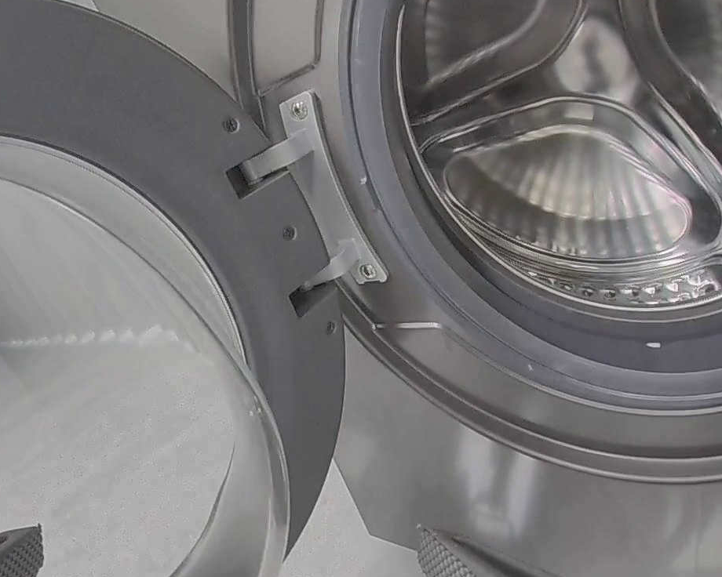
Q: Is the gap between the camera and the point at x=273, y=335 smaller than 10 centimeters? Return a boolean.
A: false
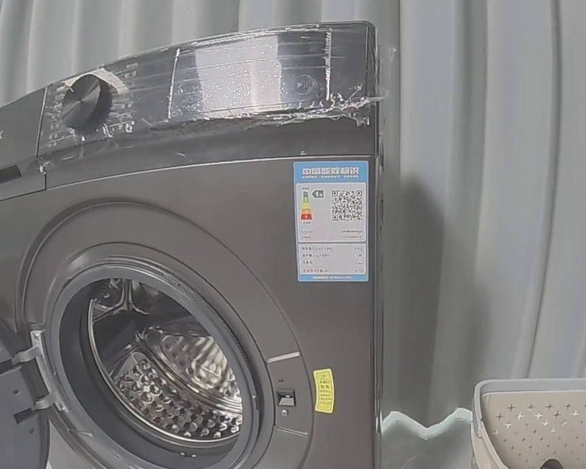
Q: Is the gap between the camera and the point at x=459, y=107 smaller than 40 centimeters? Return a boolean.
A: false
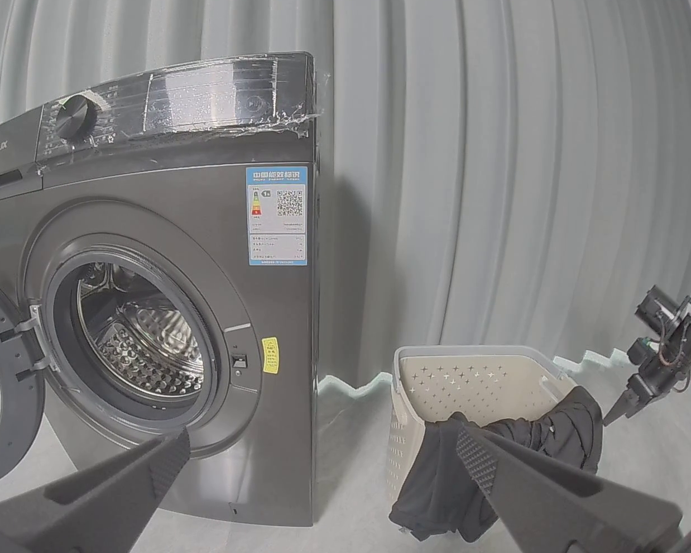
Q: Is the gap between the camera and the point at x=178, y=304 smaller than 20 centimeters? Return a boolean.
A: false
